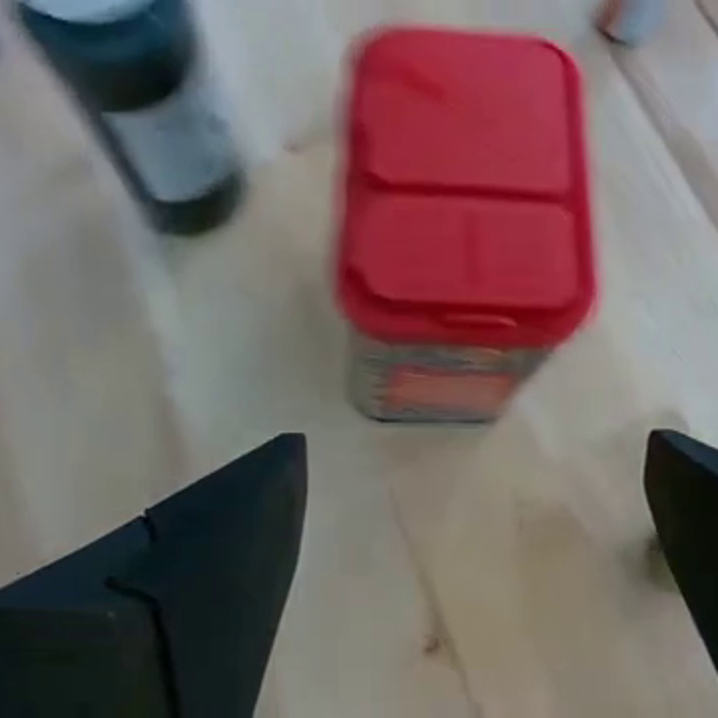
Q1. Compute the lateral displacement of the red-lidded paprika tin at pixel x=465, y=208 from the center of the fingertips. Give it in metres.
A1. 0.005 left

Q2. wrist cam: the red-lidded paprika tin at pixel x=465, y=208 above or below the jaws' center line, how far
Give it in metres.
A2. 0.040 up

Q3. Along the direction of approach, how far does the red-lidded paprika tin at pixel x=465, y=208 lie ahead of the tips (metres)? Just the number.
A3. 0.021

